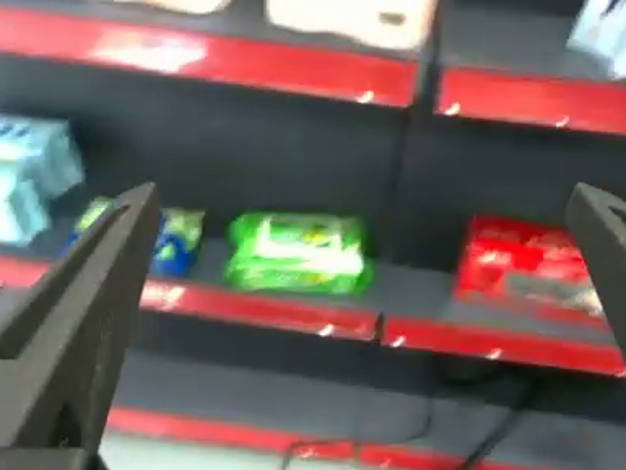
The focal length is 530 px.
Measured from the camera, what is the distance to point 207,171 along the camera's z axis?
884 mm

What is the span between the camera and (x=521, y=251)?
0.691 metres

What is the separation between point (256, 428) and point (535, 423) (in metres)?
0.537

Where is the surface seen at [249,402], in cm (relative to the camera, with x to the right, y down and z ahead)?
(-11.7, 30.5, 97.3)

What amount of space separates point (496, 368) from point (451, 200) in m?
0.392

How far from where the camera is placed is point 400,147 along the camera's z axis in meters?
0.836

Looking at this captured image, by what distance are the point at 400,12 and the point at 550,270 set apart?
42.0cm

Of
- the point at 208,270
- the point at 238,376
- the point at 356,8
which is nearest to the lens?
the point at 356,8

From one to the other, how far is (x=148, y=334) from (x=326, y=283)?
18.74 inches

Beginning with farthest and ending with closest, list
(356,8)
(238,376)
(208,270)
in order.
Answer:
1. (238,376)
2. (208,270)
3. (356,8)

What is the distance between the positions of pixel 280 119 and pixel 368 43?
37.4cm

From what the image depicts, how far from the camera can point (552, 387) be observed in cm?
106.3

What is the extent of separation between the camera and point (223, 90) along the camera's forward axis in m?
0.799

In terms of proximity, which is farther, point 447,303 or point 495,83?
point 447,303

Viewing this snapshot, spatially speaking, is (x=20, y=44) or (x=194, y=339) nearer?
(x=20, y=44)

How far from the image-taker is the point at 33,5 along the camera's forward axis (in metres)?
0.477

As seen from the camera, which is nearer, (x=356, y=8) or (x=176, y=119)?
(x=356, y=8)

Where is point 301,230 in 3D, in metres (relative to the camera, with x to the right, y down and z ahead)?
(-0.017, -0.007, 0.734)

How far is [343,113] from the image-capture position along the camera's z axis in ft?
2.627

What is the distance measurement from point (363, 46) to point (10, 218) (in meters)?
0.535

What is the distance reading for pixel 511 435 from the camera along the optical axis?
100.4 cm

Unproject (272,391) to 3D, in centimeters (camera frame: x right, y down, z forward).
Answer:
(-7.7, 29.0, 99.3)

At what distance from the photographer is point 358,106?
0.789m
